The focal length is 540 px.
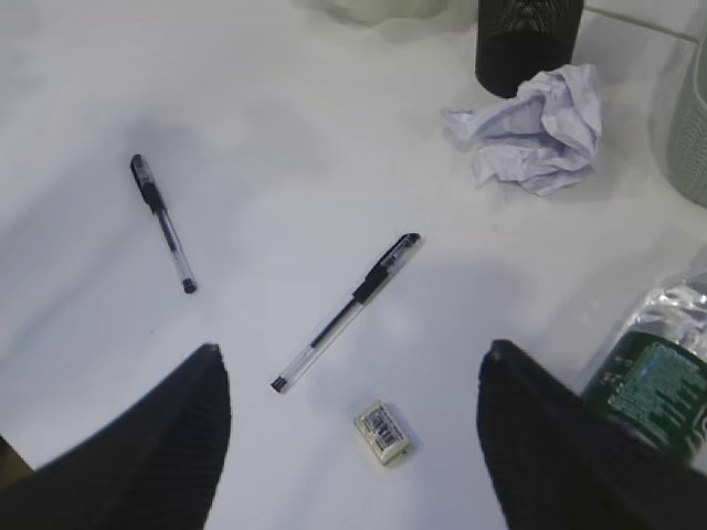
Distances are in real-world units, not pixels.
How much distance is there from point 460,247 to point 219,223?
196 mm

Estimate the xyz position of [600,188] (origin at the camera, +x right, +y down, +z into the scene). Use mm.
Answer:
(185, -42, 412)

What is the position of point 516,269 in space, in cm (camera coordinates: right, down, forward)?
(11.5, 1.8, 38.8)

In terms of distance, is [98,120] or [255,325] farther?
[98,120]

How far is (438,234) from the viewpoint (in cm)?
41.2

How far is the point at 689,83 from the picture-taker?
1.167 feet

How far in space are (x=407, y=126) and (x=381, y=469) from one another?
0.911ft

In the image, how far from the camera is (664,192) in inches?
15.85

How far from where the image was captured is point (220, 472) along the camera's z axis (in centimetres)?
11.3

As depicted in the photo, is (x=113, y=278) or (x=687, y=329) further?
(x=113, y=278)

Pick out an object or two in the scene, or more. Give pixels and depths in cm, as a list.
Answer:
- eraser [381,432]: 33.4 cm

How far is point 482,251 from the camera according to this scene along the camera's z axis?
15.73 inches

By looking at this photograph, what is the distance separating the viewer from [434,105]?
0.478 m

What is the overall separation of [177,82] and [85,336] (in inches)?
10.48

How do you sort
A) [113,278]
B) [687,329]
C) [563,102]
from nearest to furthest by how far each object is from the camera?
[687,329], [563,102], [113,278]

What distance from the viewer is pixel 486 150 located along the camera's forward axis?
1.316 ft

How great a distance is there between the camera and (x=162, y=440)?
0.269 feet

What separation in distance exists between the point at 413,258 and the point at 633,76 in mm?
252
